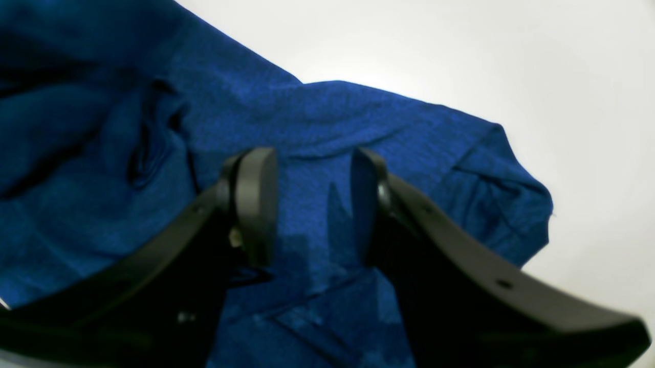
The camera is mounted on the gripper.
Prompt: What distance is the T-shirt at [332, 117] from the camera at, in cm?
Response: 16.0 cm

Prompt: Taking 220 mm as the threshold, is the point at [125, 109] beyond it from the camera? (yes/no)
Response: no

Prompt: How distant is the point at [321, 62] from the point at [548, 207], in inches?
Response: 6.1 in

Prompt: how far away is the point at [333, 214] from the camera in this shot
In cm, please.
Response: 16.3 cm

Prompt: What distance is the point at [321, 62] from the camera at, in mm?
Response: 167 mm

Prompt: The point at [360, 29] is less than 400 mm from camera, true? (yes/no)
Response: yes

